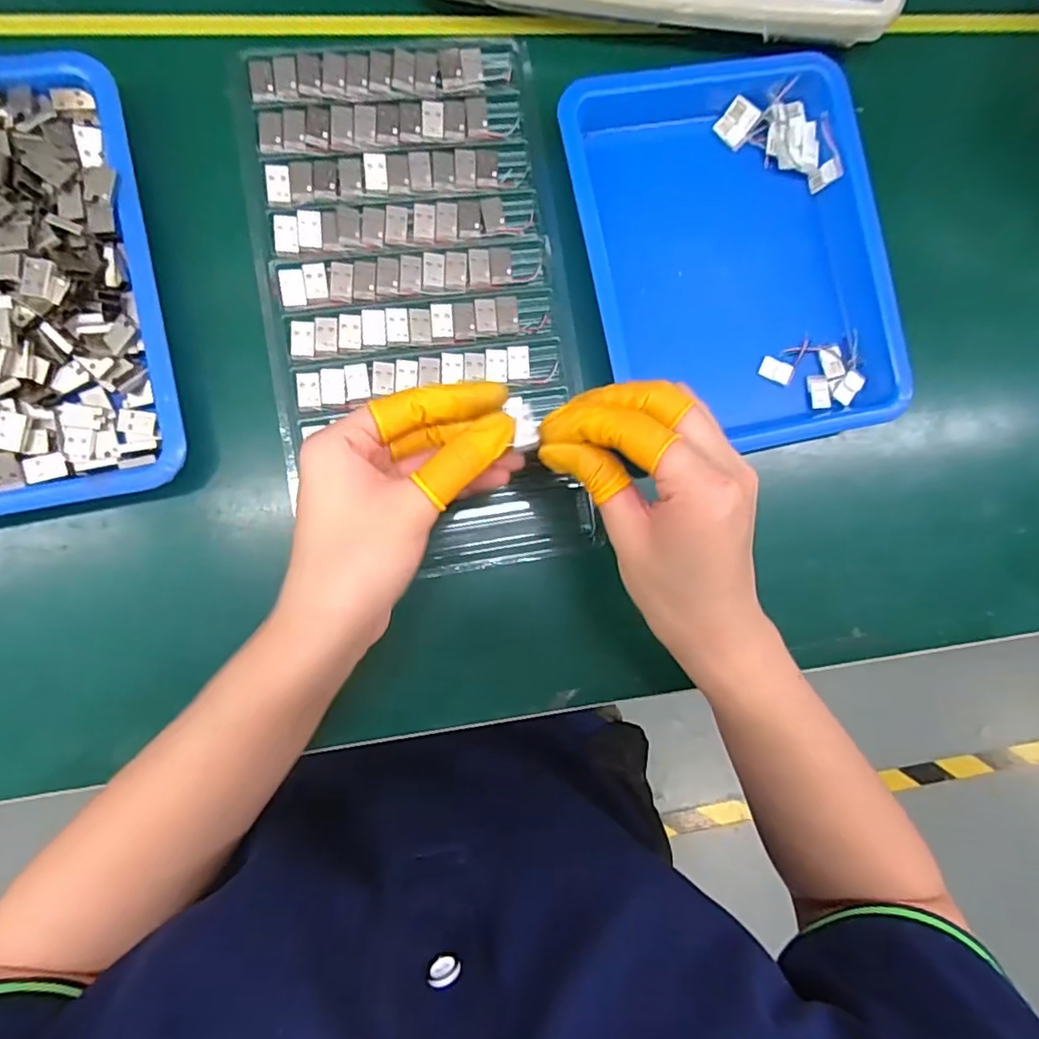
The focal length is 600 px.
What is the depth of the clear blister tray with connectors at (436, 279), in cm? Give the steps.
Endpoints: (377, 45), (457, 573)
Real size ≈ 29.5 cm
Size in the image = √((457 − 377)² + (573 − 45)²) = 534 px
Distance from the camera = focal length × real size ÷ size in the image = 600 × 29.5 ÷ 534 = 33.1 cm
